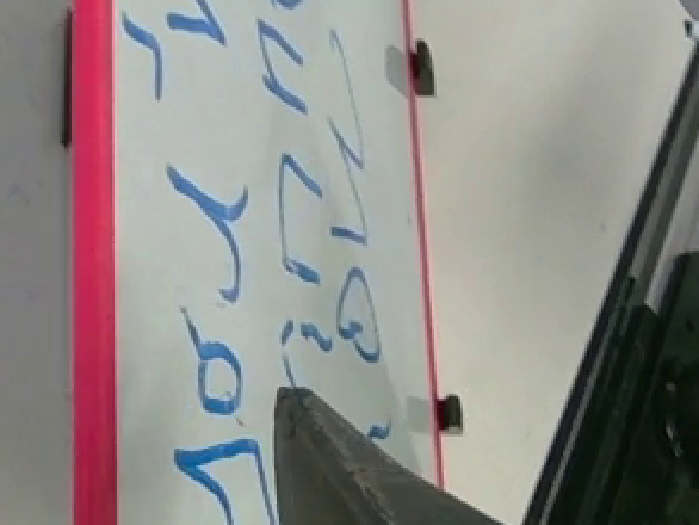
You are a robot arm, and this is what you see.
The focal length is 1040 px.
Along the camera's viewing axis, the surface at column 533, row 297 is 20.9in out.
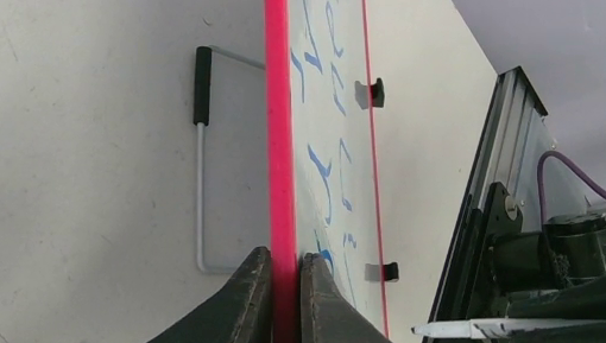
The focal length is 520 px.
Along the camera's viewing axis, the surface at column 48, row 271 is 10.0in out.
